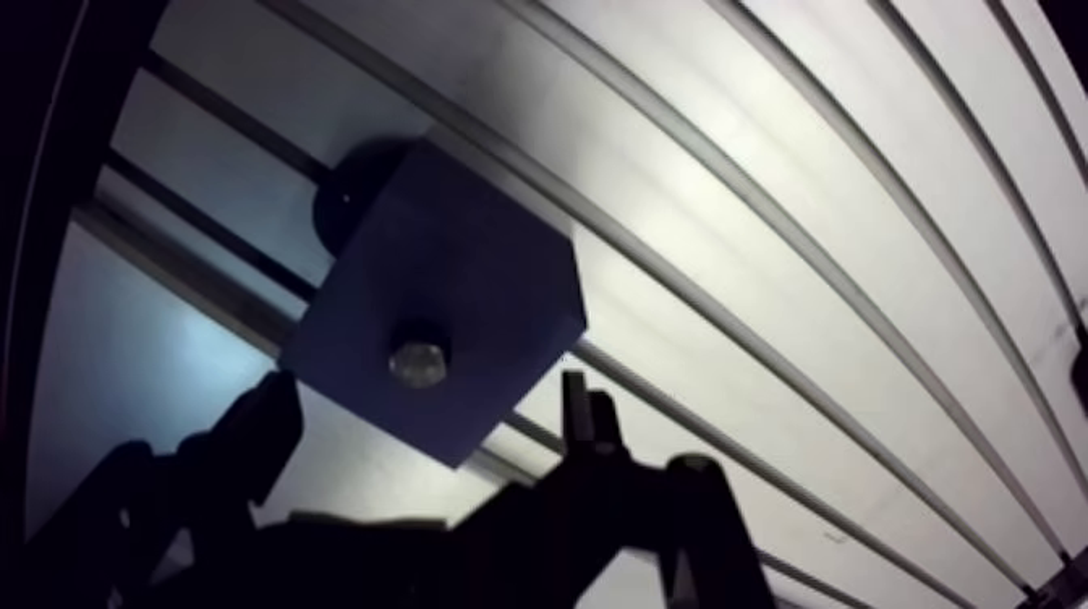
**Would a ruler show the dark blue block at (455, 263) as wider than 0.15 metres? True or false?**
False

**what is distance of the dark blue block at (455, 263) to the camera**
Approx. 180 millimetres

